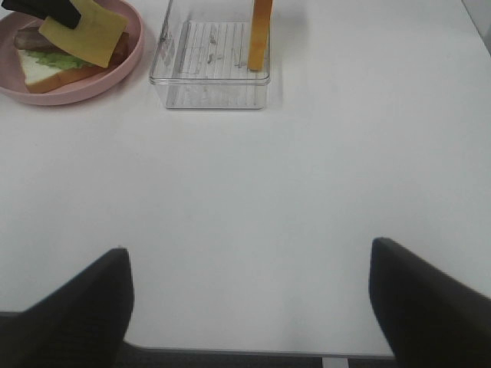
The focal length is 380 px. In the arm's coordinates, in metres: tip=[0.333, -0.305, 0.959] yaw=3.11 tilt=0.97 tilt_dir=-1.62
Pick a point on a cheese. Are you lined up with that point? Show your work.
Cheese: at (90, 42)
Where the gripper would land if lowered straight down: below the image
Offset right in the image ≈ -0.170 m
Offset up in the image ≈ 0.341 m
Image right, in the arm's axes = (cos(yaw), sin(yaw)) = (cos(3.11), sin(3.11)) = (-1.000, 0.032)
Image up, in the arm's axes = (-sin(yaw), cos(yaw)) = (-0.032, -1.000)
Move = offset right * image right + offset up * image up = -0.170 * (-1.000, 0.032) + 0.341 * (-0.032, -1.000) = (0.159, -0.346) m
New position = tip + move = (0.333, -0.305) + (0.159, -0.346) = (0.492, -0.651) m
Length of the move = sqrt(0.159^2 + (-0.346)^2) = 0.381 m
Lined up (within 0.02 m)? 0.381 >= 0.02, so no
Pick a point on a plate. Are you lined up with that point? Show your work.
Plate: at (89, 87)
Where the gripper would land if lowered straight down: below the image
Offset right in the image ≈ -0.166 m
Offset up in the image ≈ 0.287 m
Image right, in the arm's axes = (cos(yaw), sin(yaw)) = (cos(3.11), sin(3.11)) = (-1.000, 0.032)
Image up, in the arm's axes = (-sin(yaw), cos(yaw)) = (-0.032, -1.000)
Move = offset right * image right + offset up * image up = -0.166 * (-1.000, 0.032) + 0.287 * (-0.032, -1.000) = (0.157, -0.292) m
New position = tip + move = (0.333, -0.305) + (0.157, -0.292) = (0.490, -0.597) m
Length of the move = sqrt(0.157^2 + (-0.292)^2) = 0.332 m
Lined up (within 0.02 m)? 0.332 >= 0.02, so no
